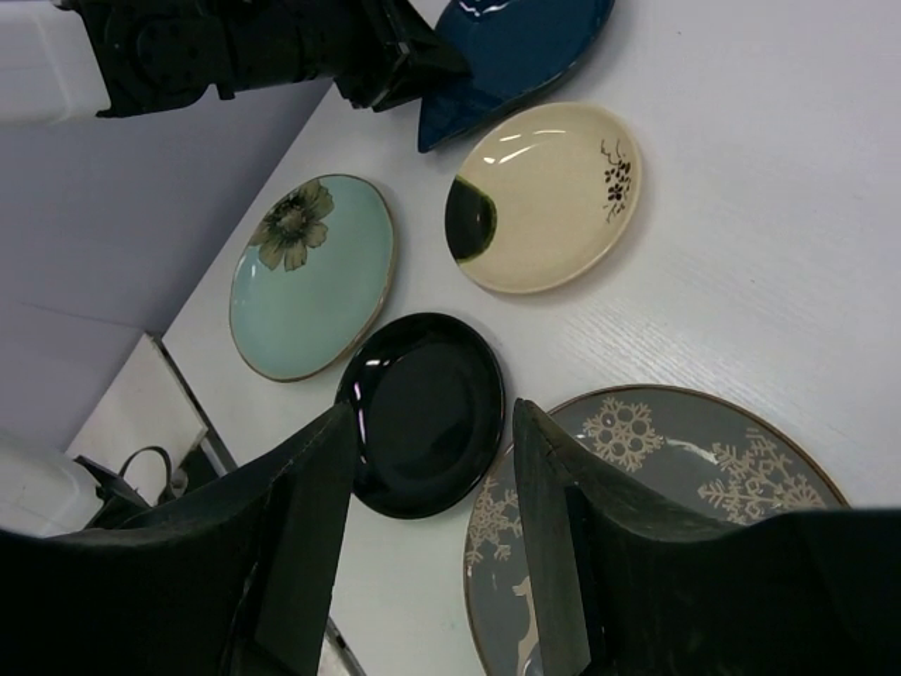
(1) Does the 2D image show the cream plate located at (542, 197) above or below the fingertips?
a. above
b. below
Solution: a
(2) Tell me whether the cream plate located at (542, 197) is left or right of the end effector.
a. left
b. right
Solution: b
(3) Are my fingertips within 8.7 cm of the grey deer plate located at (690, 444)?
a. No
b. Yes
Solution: a
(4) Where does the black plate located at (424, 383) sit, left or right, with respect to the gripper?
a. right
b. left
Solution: b
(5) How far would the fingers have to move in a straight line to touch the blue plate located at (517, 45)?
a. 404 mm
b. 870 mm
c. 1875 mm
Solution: a
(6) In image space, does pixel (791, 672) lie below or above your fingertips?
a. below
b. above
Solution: a
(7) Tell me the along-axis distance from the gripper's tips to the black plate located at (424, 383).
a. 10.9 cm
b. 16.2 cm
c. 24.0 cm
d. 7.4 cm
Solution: b
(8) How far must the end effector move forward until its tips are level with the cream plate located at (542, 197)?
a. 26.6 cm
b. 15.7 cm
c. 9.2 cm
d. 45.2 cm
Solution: a
